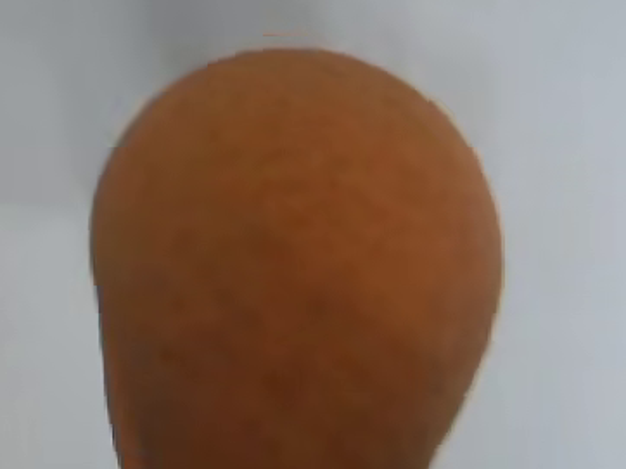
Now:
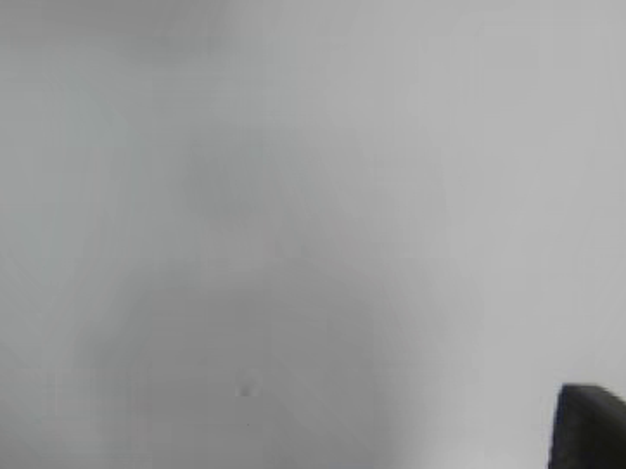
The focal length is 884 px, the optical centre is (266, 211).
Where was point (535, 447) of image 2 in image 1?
out of view
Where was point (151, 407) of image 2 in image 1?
out of view
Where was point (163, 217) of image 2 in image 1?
out of view
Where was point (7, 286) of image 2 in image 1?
out of view
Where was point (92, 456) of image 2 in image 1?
out of view
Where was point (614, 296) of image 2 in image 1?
out of view
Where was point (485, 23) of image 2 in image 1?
out of view
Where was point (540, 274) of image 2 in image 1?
out of view
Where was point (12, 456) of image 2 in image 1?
out of view
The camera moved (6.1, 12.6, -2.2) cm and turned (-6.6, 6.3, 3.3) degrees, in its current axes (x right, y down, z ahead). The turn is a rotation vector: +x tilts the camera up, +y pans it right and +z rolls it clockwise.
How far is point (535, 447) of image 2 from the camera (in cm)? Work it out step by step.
In image 1: out of view, so can't triangulate
Depth by eye ≈ 32.4 cm
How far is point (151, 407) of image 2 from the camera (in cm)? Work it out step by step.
In image 1: out of view, so can't triangulate
Depth by eye ≈ 32.0 cm
